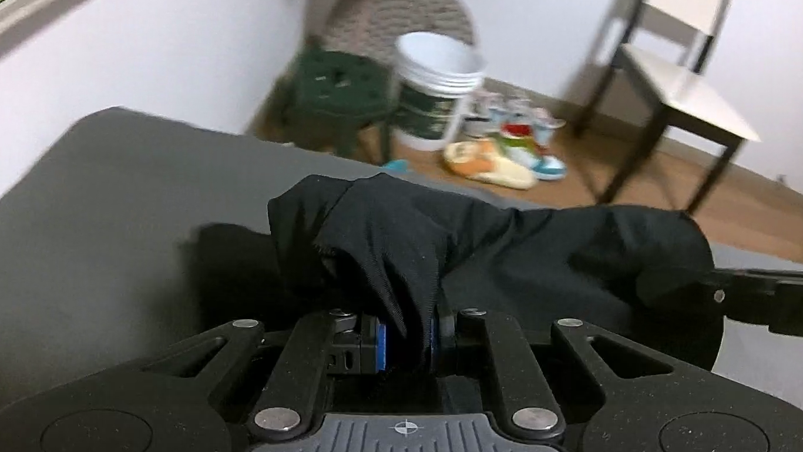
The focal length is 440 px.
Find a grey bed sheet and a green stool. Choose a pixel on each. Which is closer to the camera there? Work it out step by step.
Grey bed sheet: at (65, 284), depth ≈ 22.3 cm
Green stool: at (342, 91), depth ≈ 93.5 cm
Depths: 22.3 < 93.5
Answer: grey bed sheet
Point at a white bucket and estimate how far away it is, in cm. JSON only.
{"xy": [440, 70], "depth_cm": 112.7}
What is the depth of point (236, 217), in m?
0.305
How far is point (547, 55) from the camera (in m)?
1.410
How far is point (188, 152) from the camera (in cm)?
34.4
